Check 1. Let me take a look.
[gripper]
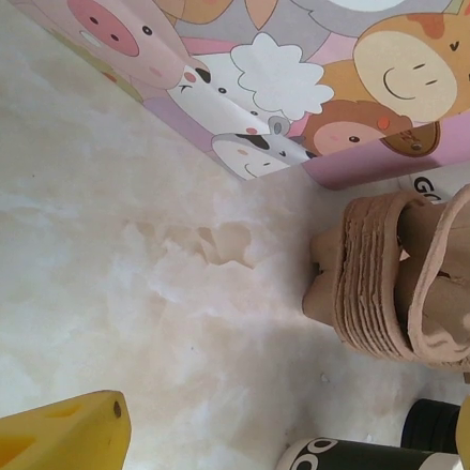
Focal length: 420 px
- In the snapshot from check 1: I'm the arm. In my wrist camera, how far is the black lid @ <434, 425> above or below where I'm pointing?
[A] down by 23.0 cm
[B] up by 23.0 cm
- A
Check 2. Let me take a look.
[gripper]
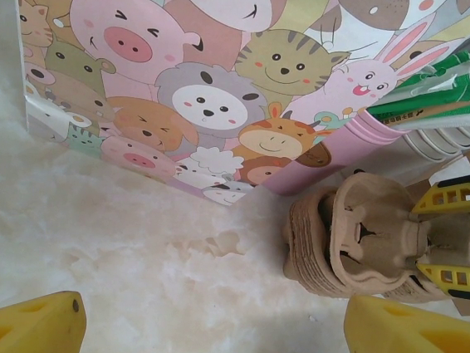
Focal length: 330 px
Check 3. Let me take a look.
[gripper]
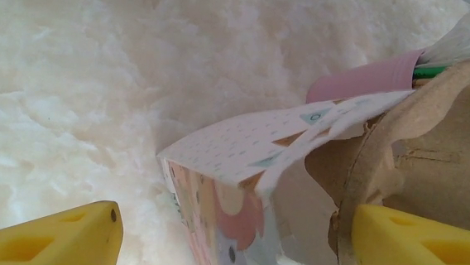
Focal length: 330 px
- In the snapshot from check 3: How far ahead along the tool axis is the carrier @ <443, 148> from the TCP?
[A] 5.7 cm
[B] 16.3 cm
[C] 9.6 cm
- A
